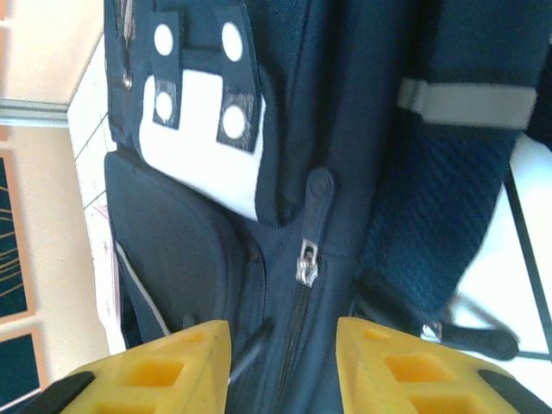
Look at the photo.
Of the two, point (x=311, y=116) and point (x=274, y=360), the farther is point (x=274, y=360).
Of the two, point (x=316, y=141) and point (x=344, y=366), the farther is point (x=316, y=141).
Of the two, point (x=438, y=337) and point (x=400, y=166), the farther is point (x=438, y=337).
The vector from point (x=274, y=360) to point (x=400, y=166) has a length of 10cm.
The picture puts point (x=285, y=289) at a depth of 15cm.
